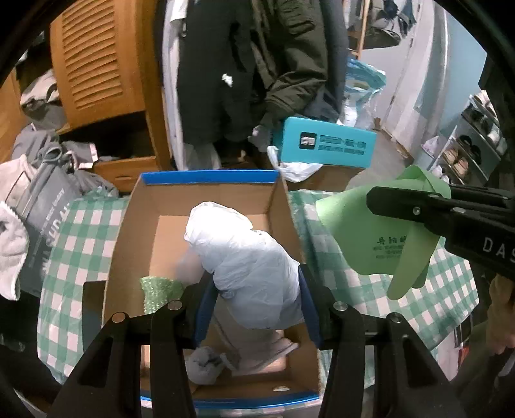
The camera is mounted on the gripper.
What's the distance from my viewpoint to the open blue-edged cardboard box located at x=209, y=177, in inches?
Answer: 11.5 inches
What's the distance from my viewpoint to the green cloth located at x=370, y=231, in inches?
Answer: 5.3 inches
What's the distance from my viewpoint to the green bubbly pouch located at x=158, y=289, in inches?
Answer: 10.1 inches
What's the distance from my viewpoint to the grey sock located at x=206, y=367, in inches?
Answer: 6.9 inches
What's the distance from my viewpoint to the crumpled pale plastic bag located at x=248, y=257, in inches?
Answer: 3.6 inches
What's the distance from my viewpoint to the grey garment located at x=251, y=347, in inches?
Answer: 7.3 inches
